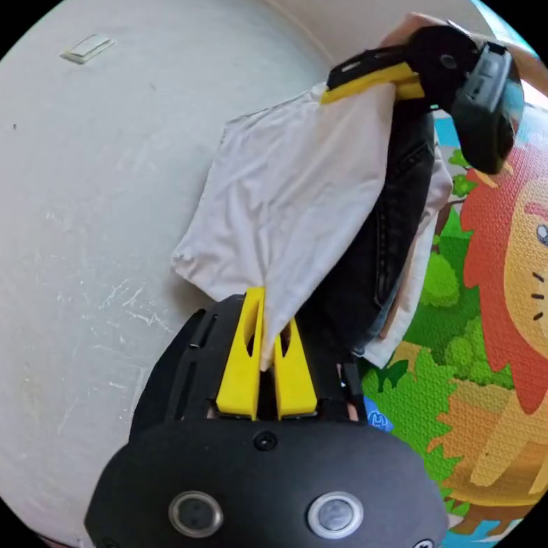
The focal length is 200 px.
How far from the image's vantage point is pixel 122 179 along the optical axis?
1.036ft

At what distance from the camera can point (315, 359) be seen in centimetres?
7.5

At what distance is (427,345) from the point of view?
246 millimetres

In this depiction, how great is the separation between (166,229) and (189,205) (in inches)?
3.19

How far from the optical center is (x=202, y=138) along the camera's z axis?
419 millimetres

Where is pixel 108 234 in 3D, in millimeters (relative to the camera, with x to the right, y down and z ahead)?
(-341, -88, 315)

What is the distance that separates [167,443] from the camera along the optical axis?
0.04m

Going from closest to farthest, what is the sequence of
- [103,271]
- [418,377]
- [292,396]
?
[292,396] → [418,377] → [103,271]

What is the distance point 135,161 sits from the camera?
1.068 feet

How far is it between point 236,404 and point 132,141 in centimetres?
52.0

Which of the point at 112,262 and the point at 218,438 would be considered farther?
the point at 112,262

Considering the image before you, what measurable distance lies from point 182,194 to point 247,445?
1.599ft

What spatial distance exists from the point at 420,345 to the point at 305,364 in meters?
0.30

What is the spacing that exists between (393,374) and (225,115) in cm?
72.6

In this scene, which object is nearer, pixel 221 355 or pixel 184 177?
pixel 221 355

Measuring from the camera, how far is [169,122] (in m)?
0.35

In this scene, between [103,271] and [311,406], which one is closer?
[311,406]

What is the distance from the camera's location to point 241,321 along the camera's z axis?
0.09 m

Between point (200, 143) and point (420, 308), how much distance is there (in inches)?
23.74

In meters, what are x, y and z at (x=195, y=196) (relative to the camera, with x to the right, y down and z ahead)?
(-0.190, -0.190, 0.436)

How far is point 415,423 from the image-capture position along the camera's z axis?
0.20 m

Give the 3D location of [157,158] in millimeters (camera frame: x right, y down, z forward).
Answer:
(-262, -268, 358)

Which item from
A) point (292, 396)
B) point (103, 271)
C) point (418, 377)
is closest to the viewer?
point (292, 396)
